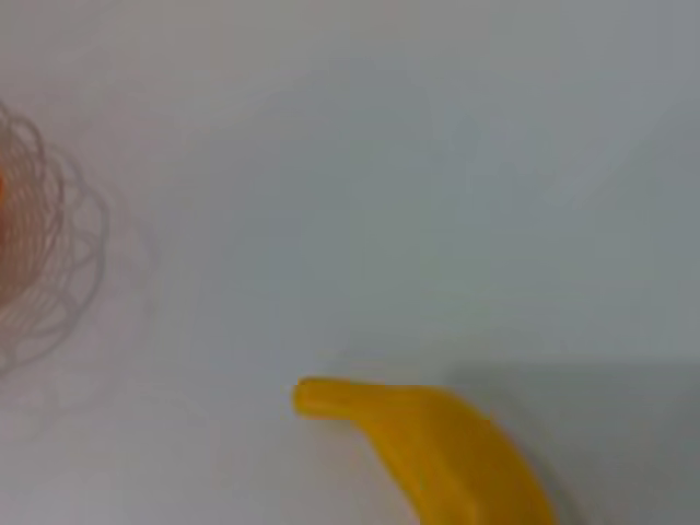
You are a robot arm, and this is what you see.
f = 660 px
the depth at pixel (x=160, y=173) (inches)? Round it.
12in.
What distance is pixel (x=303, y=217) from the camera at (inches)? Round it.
11in.
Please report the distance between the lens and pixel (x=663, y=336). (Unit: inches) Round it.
9in.
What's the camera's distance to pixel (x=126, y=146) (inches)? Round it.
12in.
